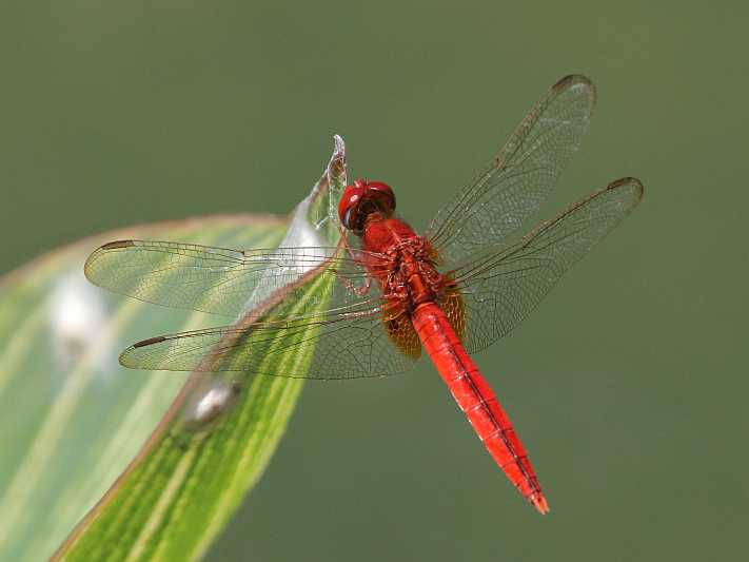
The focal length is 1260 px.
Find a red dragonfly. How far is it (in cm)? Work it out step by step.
Location: (389, 278)
Edge pixels: (123, 354), (637, 202)
Size in pixels = √((637 - 123)² + (354 - 202)²) = 536 px
True size ≈ 5.8 cm
Distance from the camera = focal length × true size / size in pixels = 1260 × 5.8 / 536 = 13.6 cm
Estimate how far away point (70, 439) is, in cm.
11.7
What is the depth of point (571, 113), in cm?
14.6
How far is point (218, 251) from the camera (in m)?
0.129
